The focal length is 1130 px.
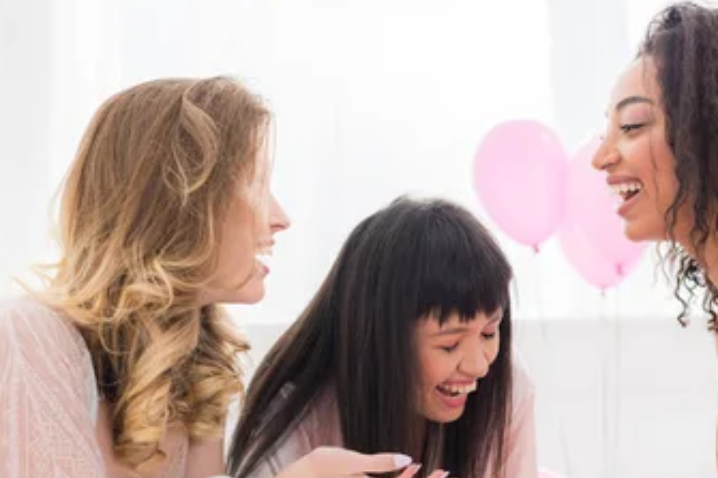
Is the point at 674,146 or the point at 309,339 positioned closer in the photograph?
the point at 674,146

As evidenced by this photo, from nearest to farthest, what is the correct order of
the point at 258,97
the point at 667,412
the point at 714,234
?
the point at 714,234 < the point at 258,97 < the point at 667,412

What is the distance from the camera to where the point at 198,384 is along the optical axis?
5.04 ft

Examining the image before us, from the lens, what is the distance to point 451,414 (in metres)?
1.57

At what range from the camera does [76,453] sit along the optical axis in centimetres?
128

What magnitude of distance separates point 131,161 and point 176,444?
39 centimetres

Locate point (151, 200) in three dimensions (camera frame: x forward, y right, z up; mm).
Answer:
(1426, -262, 48)

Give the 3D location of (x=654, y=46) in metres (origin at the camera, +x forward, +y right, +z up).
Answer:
(1.37, 0.36, 0.23)

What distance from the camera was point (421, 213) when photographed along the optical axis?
1599mm

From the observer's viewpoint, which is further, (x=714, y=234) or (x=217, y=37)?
(x=217, y=37)

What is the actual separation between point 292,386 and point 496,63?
2.01 metres

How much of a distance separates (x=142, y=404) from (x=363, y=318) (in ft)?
1.14

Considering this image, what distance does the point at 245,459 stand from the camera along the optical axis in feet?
5.39

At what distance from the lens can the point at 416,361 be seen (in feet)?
5.05

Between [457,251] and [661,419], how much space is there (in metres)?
2.02

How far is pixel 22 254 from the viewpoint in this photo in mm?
3284

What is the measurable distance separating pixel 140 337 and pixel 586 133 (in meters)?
2.46

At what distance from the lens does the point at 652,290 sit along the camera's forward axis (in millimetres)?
3486

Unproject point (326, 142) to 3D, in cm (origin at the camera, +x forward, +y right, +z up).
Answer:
(335, -10, 29)

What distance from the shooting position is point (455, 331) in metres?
1.53

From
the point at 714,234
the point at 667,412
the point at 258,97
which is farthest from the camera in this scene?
the point at 667,412

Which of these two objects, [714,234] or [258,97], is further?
[258,97]

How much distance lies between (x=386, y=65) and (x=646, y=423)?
1.33 metres
